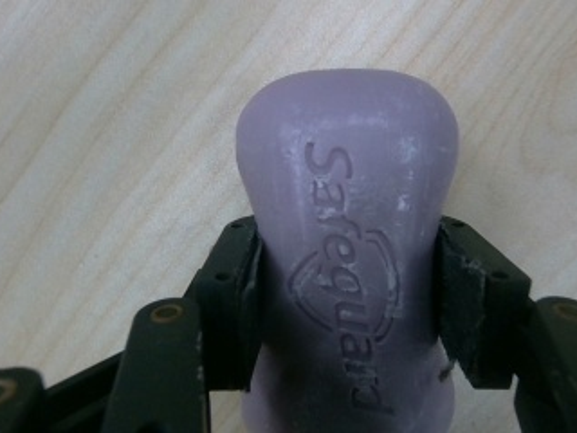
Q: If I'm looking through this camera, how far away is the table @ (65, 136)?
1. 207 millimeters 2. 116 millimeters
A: 2. 116 millimeters
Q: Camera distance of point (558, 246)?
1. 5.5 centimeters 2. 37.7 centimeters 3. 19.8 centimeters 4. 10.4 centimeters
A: 4. 10.4 centimeters
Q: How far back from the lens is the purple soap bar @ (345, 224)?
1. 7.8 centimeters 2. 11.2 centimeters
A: 1. 7.8 centimeters
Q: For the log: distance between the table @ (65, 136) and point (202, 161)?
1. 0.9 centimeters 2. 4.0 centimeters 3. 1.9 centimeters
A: 2. 4.0 centimeters
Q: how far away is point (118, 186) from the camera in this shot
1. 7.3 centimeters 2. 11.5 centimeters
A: 2. 11.5 centimeters
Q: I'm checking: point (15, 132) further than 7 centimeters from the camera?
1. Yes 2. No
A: 1. Yes
